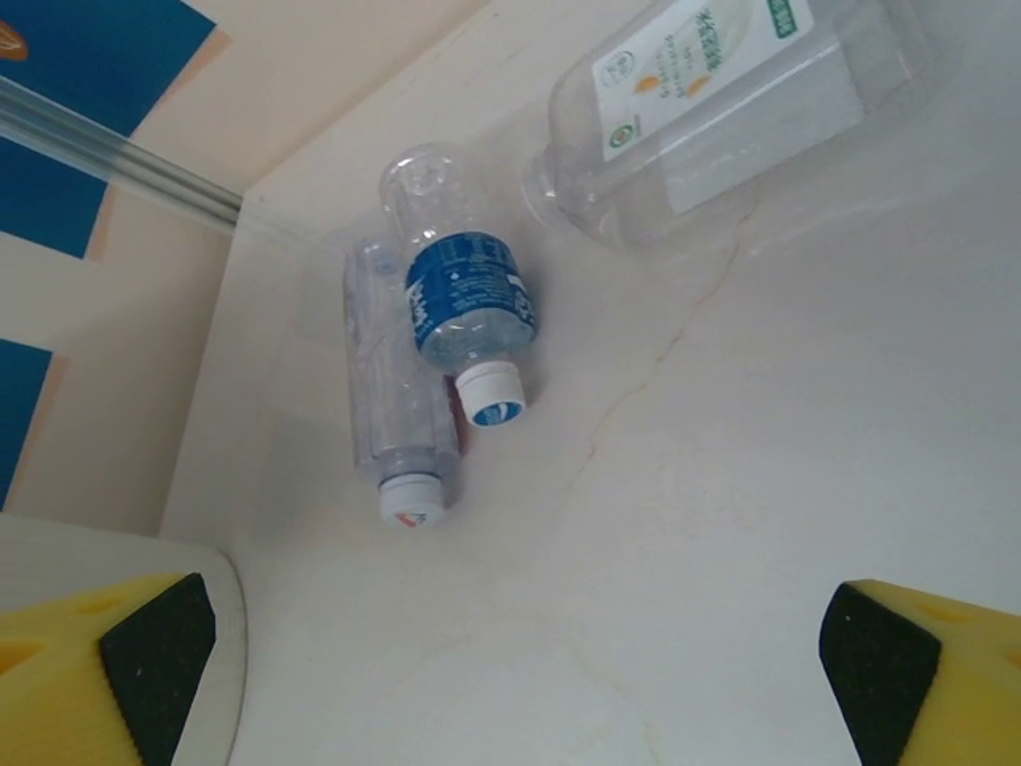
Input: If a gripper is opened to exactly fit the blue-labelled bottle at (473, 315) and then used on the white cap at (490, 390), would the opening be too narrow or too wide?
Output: too wide
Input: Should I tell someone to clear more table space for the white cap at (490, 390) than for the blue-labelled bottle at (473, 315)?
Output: no
